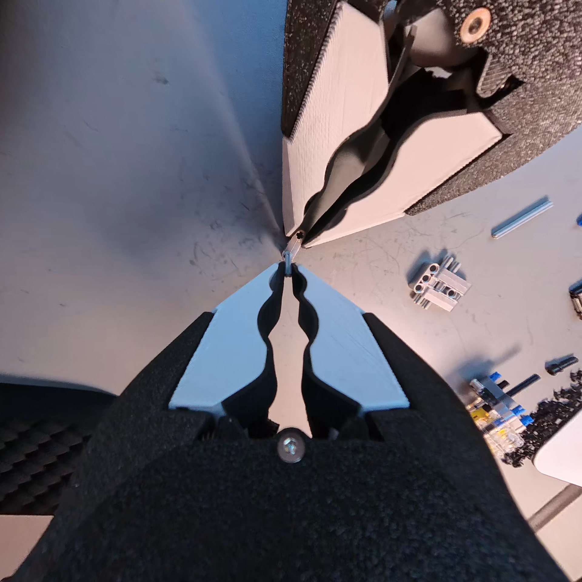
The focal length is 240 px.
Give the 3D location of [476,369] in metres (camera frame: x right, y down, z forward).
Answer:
(0.159, 0.067, 0.210)

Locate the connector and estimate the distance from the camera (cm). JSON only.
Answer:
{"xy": [295, 244], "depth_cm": 16.3}

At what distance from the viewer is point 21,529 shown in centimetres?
24.2

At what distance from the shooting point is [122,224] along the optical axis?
15.4 cm

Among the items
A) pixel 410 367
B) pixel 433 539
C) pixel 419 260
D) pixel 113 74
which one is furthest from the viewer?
pixel 419 260

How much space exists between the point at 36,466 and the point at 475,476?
295 millimetres

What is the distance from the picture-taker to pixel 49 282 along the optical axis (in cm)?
16.3

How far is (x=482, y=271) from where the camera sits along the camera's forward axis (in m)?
0.179

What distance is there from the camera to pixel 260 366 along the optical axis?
7.4 centimetres

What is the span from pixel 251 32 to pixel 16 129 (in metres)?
0.138

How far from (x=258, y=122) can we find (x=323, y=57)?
0.075 meters

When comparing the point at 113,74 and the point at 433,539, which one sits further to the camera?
the point at 113,74

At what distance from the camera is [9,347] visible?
0.177m

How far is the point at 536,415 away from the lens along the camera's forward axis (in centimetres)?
23.0

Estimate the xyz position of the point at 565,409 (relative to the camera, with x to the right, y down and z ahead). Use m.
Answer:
(0.254, 0.110, 0.226)

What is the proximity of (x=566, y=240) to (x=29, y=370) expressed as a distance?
0.405 meters

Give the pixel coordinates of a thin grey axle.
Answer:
(287, 259)

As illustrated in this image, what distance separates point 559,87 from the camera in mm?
67

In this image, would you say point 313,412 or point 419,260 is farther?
point 419,260
